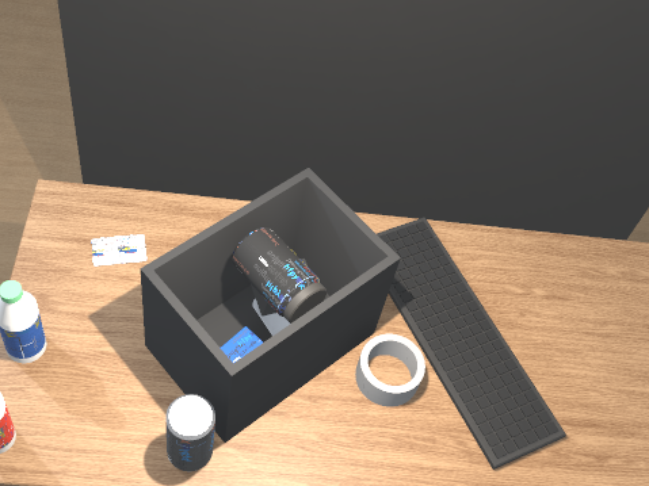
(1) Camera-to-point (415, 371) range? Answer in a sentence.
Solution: It's about 142 cm away.
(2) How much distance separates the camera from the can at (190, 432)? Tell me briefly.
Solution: 122 cm, roughly.
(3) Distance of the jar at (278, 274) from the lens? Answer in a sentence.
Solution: It's roughly 127 cm from the lens.
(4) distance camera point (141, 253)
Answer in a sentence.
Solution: It's roughly 151 cm from the lens.
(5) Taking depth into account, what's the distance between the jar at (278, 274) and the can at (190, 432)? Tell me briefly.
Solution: Straight line: 24 cm.
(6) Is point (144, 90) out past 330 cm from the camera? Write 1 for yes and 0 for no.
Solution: 0
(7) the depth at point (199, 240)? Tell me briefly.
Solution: Around 127 cm.
